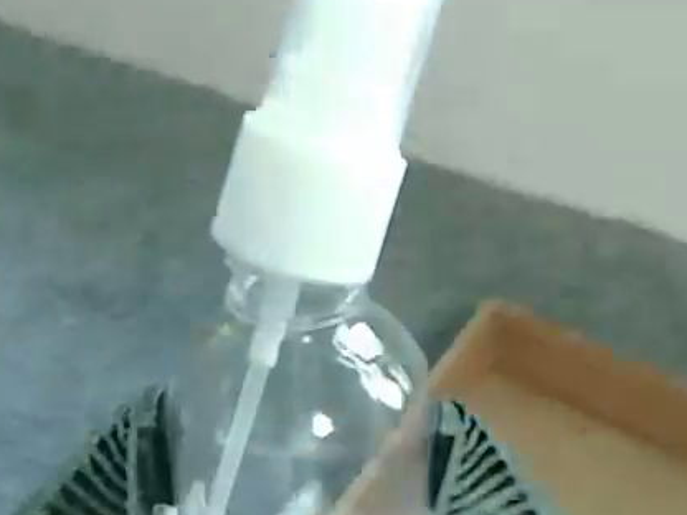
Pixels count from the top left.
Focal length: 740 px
How much further away from here is the box located at (593, 486) than the bottle located at (304, 401), in cm? Round it. Spell it out.
Answer: twenty-one centimetres
the depth at the spot at (187, 213), in cm? Round it. Spell it out.
Answer: forty-four centimetres
At what distance from the camera does the spot at (306, 55) appear, in cm? Round it. Spell it out.
Answer: eight centimetres
Distance, the bottle located at (304, 401) to the box located at (593, 486), in cm? Round it. Spell it out.
Answer: twenty-five centimetres
Can you measure the spot at (131, 307) to the spot at (421, 299), in cm? Round it. Spell it out.
Answer: fifteen centimetres
Roughly how far is the spot at (60, 327) from the spot at (453, 14) in the actual scene, in cm? Round it. Spell it out.
Answer: twenty-seven centimetres
What's the z-distance of the spot at (525, 306) from the camera, in cm? Round it. Spell it out.
Answer: forty centimetres
In this image, is the spot at (60, 327) over 70 centimetres away from the camera? Yes or no?
Answer: no
